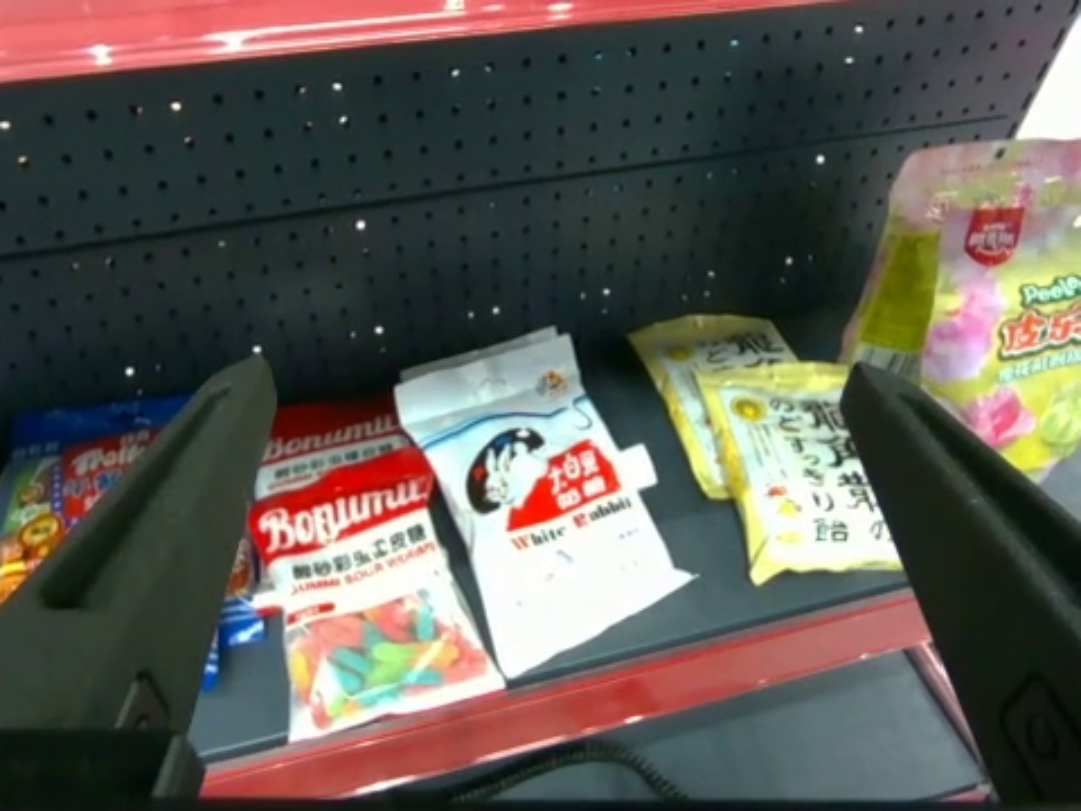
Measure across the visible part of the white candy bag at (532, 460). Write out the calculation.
True span ≈ 21.0 cm
Edge pixels: (491, 357), (600, 631)
Span in pixels = √((600 - 491)² + (631 - 357)²) = 295 px
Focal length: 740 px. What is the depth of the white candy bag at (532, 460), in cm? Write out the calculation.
Distance = focal length × true span / span in pixels = 740 × 21.0 / 295 = 52.7 cm
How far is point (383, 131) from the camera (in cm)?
49.3
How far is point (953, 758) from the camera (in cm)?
79.8
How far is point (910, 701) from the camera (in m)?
0.837
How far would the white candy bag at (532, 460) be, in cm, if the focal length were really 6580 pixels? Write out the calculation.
Distance = focal length × true span / span in pixels = 6580 × 21.0 / 295 = 468.4 cm
